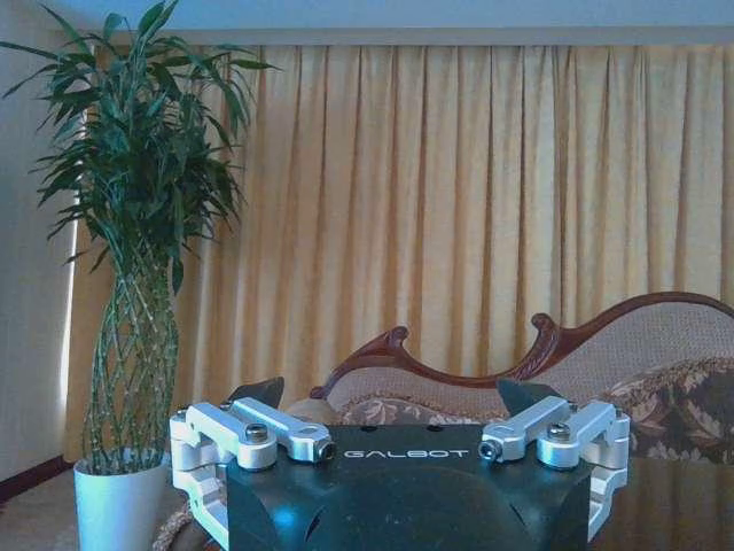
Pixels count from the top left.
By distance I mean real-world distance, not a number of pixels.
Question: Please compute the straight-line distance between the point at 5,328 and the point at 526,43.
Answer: Estimated: 2.886 m.

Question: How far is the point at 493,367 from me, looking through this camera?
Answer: Close to 2.227 m.

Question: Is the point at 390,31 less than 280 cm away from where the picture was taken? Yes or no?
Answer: yes

